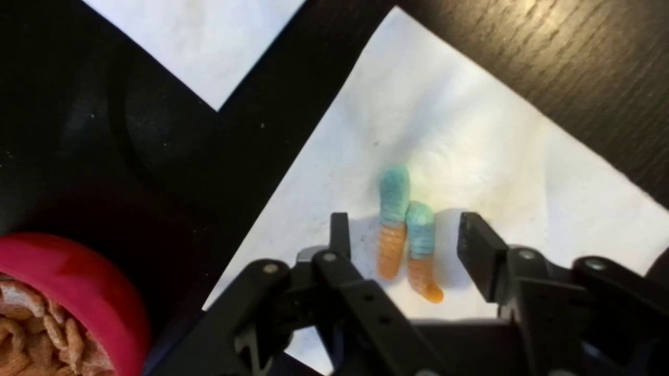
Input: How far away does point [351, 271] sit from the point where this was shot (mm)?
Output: 115 mm
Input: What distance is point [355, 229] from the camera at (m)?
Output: 0.18 m
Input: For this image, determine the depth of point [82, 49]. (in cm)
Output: 16 cm
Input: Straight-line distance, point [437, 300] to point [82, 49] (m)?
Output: 0.19 m
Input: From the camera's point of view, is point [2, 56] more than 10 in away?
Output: Nope
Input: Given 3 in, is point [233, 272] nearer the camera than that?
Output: Nope
